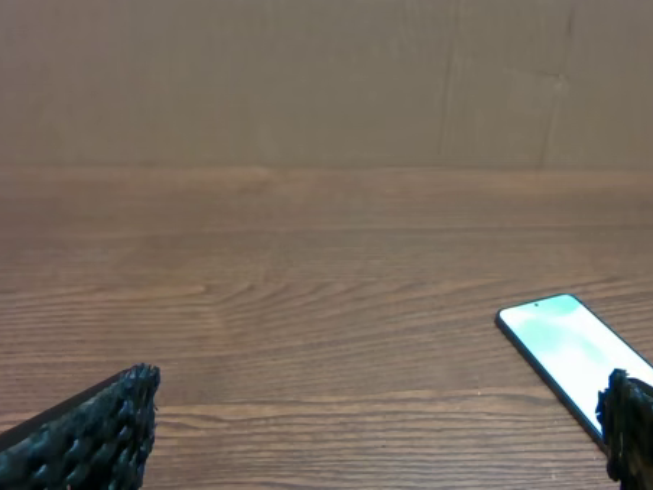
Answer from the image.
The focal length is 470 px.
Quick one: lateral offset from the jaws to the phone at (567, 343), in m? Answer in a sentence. The left/right gap between the gripper fingers and the phone at (567, 343) measures 0.131 metres right.
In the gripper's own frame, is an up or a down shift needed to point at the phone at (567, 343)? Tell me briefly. You'd move down.
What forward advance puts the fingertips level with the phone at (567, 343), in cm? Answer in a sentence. The remaining forward travel before the fingers are even with the phone at (567, 343) is 20.0 centimetres.
